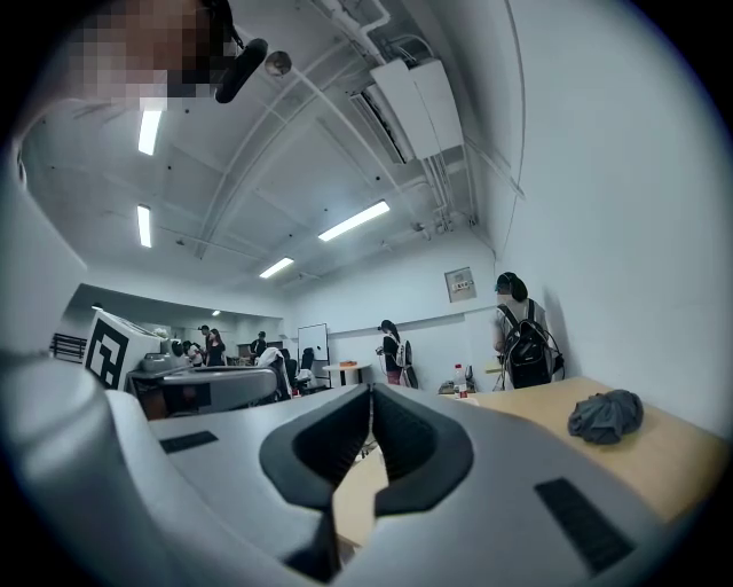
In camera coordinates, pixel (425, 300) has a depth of 3210 mm.
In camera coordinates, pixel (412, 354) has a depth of 3217 mm.
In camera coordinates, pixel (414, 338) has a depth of 3269 mm.
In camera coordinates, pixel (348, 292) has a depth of 4236 mm.
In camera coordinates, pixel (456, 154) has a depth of 1754 mm.
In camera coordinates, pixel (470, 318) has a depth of 2732 mm.
